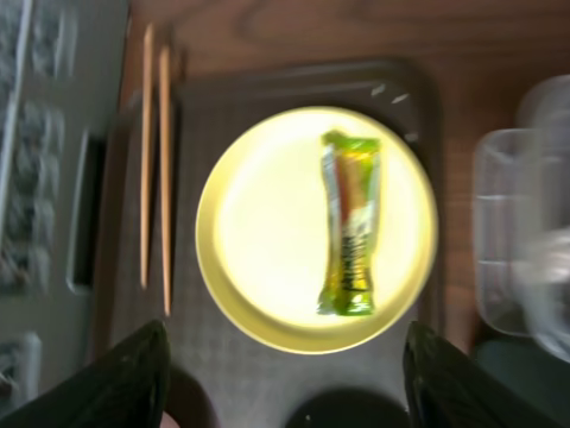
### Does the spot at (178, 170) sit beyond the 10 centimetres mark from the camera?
Yes

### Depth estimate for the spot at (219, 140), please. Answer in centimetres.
Maybe 34.7 centimetres.

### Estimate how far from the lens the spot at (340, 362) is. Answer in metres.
Maybe 0.294 metres.

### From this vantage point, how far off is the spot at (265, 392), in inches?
Depth: 12.2 inches.

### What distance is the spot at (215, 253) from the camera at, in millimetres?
It's about 328 millimetres away.

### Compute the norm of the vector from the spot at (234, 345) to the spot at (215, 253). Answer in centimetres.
Looks like 7.8 centimetres.

